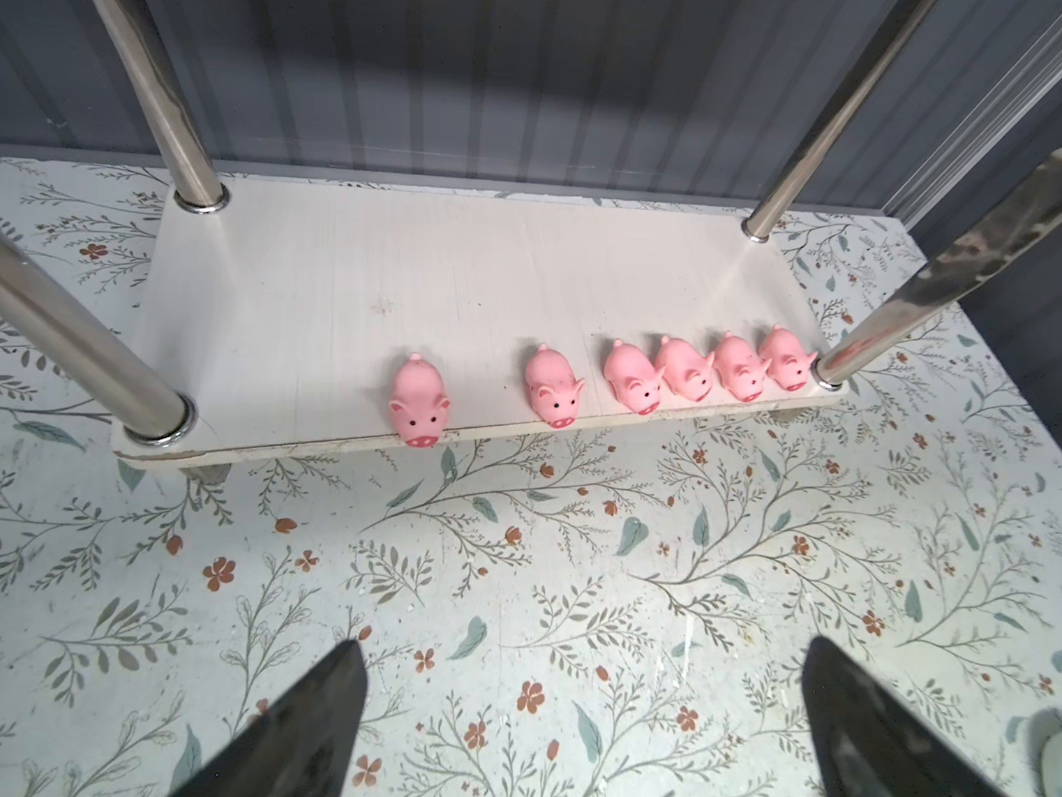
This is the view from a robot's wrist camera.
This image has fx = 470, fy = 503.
[request] What's the camera's distance to the pink pig at (417,401)?
(1) 398 millimeters
(2) 264 millimeters
[reply] (2)
[request] Find the depth of the metal post at (938,282).
(1) 147 millimeters
(2) 69 millimeters
(3) 313 millimeters
[reply] (3)
[request] Jaw opening for the pink pig at (417,401)?
(1) 15 millimeters
(2) 32 millimeters
[reply] (2)
